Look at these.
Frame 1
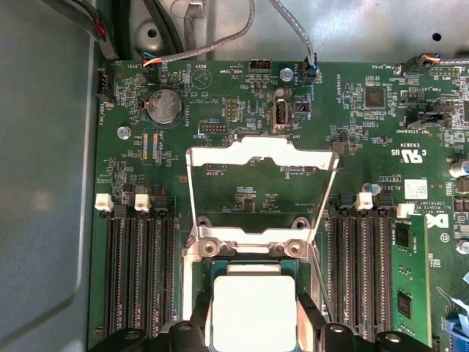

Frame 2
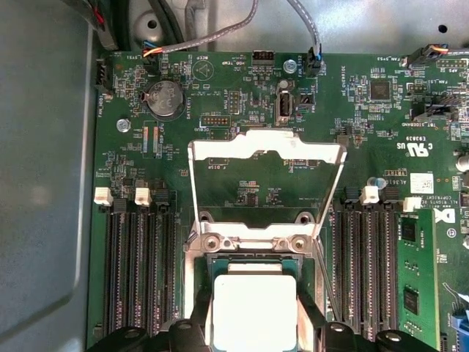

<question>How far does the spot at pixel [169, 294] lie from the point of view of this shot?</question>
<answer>15.6 centimetres.</answer>
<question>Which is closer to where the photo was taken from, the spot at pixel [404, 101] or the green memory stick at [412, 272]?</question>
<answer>The green memory stick at [412, 272].</answer>
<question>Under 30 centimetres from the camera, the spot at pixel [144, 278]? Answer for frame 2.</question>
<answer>Yes.</answer>
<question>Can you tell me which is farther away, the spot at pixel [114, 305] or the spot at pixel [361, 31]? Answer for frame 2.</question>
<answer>The spot at pixel [361, 31].</answer>
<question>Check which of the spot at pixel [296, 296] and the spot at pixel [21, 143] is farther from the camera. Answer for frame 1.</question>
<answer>The spot at pixel [296, 296].</answer>
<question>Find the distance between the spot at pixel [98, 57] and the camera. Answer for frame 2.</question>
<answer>16.3 centimetres.</answer>
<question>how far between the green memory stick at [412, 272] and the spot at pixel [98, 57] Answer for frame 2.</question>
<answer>20.3 centimetres.</answer>
